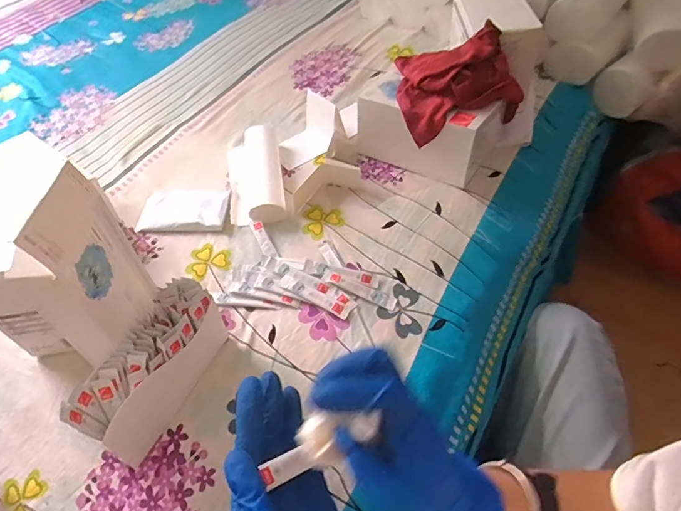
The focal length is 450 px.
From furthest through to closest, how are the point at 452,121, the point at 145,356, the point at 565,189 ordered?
the point at 565,189
the point at 452,121
the point at 145,356

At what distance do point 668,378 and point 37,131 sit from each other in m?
1.42

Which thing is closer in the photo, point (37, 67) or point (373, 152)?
point (373, 152)

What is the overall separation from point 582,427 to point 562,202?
346mm

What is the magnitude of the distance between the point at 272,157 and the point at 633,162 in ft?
3.10

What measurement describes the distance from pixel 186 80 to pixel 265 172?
0.37 metres

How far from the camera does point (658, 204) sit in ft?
3.69

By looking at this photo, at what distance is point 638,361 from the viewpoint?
1.09m

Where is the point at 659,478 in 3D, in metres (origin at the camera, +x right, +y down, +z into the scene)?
(0.230, 0.161, 0.332)

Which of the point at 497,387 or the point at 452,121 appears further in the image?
the point at 452,121

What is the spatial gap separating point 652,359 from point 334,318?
92.7cm

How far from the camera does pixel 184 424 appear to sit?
46.8 cm

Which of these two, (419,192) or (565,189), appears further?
(565,189)

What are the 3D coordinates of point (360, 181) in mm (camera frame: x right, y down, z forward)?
(31, -115, 708)

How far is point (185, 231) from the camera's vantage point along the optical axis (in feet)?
2.15

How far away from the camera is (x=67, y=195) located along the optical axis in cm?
40.9

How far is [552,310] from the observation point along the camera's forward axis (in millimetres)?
619

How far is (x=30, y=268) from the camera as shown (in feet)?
1.23

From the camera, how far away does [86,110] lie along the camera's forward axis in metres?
0.87

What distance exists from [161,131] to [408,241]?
504mm

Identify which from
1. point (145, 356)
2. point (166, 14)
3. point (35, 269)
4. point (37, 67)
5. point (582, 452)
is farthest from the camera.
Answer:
point (166, 14)

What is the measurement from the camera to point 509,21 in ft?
2.42

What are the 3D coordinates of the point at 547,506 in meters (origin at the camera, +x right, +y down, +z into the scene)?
(0.147, 0.178, 0.325)
